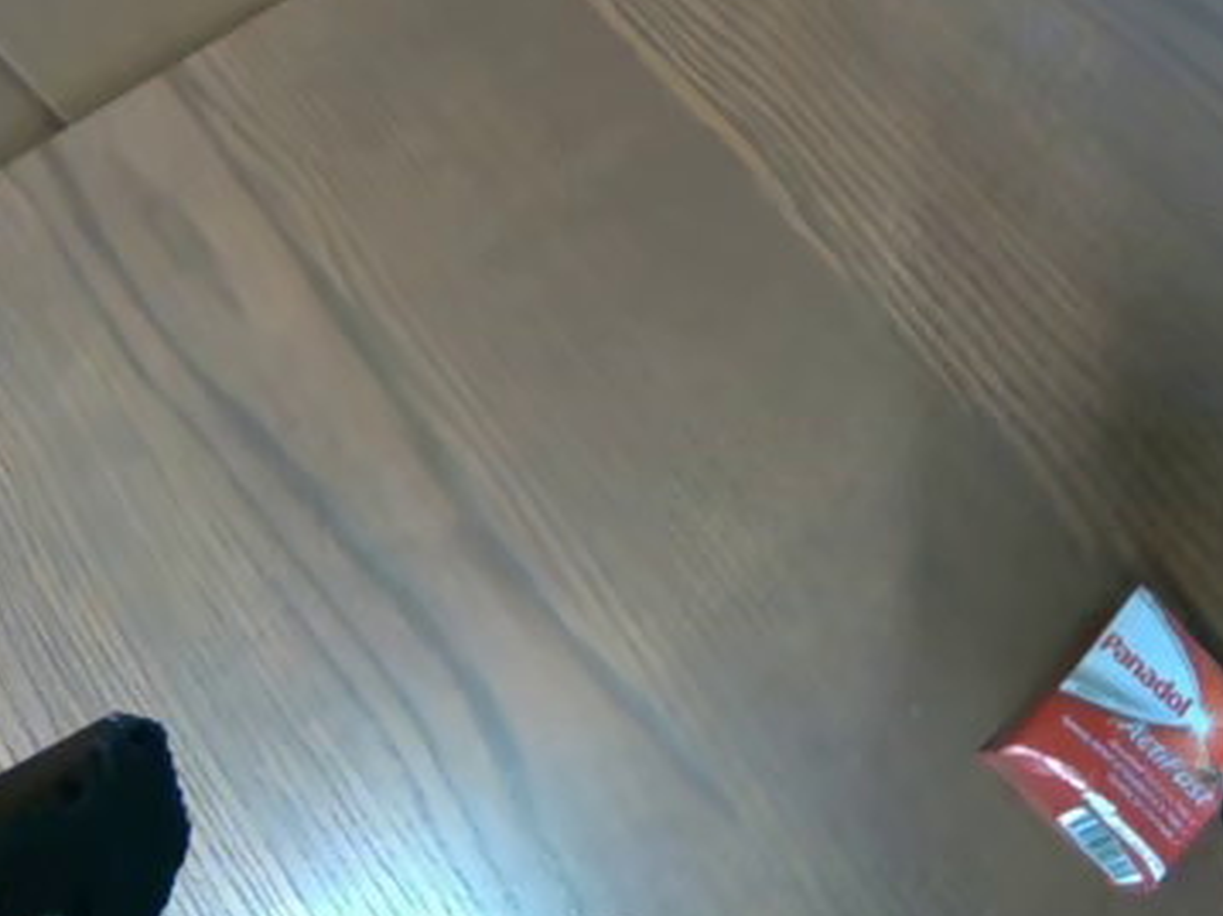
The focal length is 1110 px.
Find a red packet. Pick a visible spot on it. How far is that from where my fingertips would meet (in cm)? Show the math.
Where the fingertips would meet: pixel (666, 770), depth ≈ 9.5 cm
Red packet: pixel (1122, 753), depth ≈ 39.7 cm
Ahead = object depth - fingertip depth = 39.7 - 9.5 = 30.2 cm
Right of the fingertips ≈ 16.1 cm
Down from the fingertips ≈ 10.1 cm
Straight-line distance = √(ahead² + right² + down²) = √(30.2² + 16.1² + 10.1²) = 35.7 cm
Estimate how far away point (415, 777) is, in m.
0.43
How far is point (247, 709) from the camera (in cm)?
43.8
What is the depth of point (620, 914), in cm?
41.2
